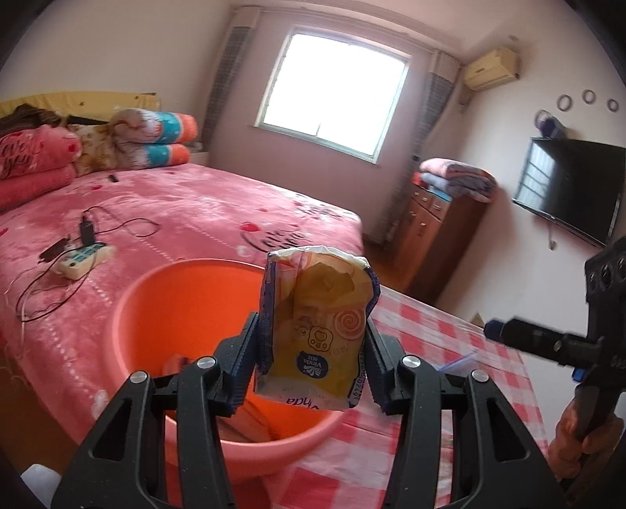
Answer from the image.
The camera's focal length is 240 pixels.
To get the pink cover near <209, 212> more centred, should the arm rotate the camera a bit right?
No

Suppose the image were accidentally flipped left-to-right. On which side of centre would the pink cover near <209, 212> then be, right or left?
Right

